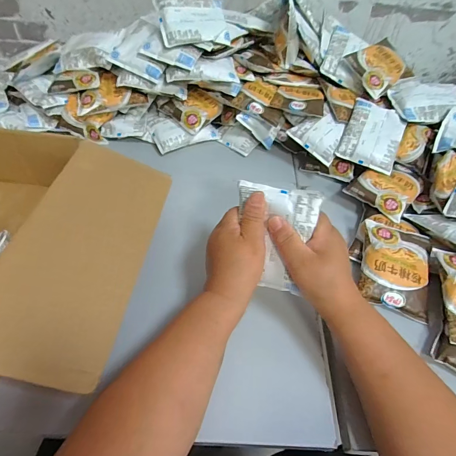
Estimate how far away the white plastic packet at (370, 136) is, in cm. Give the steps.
Endpoints: (383, 108), (361, 165)
Physical size ≈ 10.7 cm
Size in pixels = √((383 − 361)² + (165 − 108)²) = 61 px
Focal length ≈ 320 px
Distance = focal length × physical size ÷ size in pixels = 320 × 10.7 ÷ 61 = 56.1 cm
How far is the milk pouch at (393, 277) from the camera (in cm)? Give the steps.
Endpoints: (365, 220), (425, 323)
Physical size ≈ 16.7 cm
Size in pixels = √((425 − 365)² + (323 − 220)²) = 119 px
Distance = focal length × physical size ÷ size in pixels = 320 × 16.7 ÷ 119 = 44.9 cm
